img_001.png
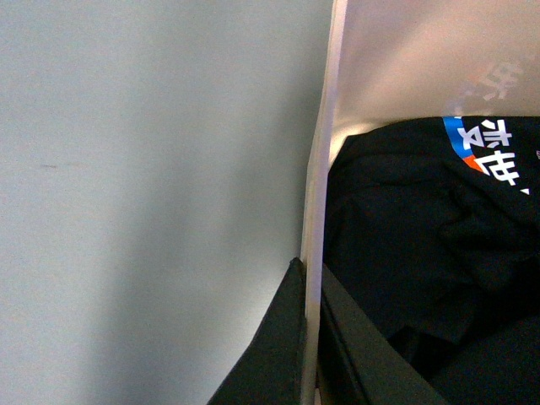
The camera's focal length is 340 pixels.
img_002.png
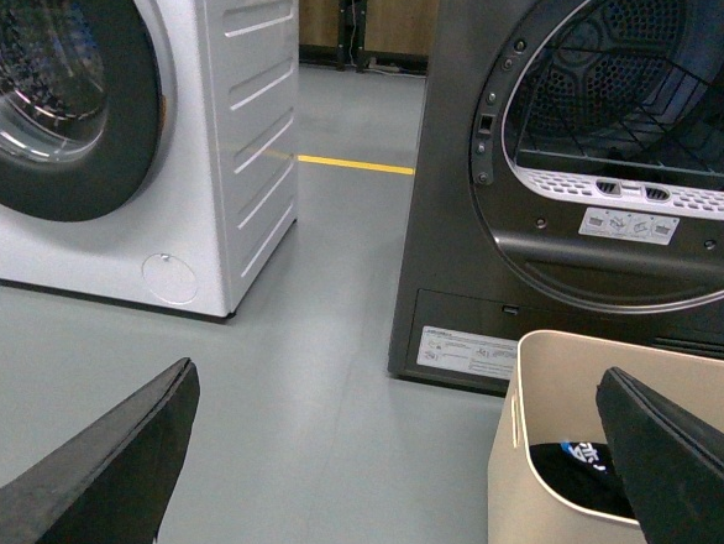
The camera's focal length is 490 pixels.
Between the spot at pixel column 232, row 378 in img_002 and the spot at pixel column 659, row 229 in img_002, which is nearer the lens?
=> spot at pixel column 659, row 229 in img_002
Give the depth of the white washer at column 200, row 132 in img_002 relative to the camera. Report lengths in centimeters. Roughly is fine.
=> 77
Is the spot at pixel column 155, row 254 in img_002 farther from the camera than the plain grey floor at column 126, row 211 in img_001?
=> yes
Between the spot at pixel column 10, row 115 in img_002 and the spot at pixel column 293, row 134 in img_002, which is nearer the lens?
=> spot at pixel column 10, row 115 in img_002
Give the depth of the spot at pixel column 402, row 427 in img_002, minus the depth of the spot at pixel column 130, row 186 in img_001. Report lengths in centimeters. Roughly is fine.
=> 46
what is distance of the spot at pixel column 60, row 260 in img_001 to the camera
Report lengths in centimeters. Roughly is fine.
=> 31
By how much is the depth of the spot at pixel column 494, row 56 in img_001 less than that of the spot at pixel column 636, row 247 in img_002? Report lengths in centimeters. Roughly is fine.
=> 49
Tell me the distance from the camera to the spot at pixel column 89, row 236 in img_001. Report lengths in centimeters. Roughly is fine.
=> 31
